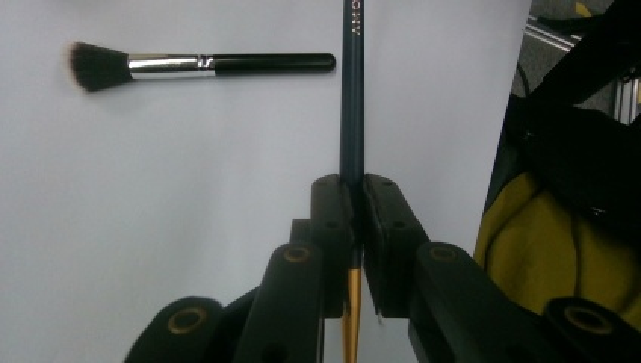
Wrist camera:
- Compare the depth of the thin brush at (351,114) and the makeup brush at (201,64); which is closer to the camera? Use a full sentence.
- The nearer to the camera, of the thin brush at (351,114) and the makeup brush at (201,64), is the thin brush.
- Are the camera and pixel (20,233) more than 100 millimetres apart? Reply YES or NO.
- YES
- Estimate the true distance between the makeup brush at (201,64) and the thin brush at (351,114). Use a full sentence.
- The estimated distance from the thin brush at (351,114) to the makeup brush at (201,64) is 132 millimetres.
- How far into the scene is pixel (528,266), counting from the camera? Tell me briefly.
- The scene depth at pixel (528,266) is 259 millimetres.
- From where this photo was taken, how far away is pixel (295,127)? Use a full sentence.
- From the viewpoint of this photo, pixel (295,127) is 201 millimetres away.
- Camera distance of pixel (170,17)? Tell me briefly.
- From the lens, pixel (170,17) is about 202 millimetres away.
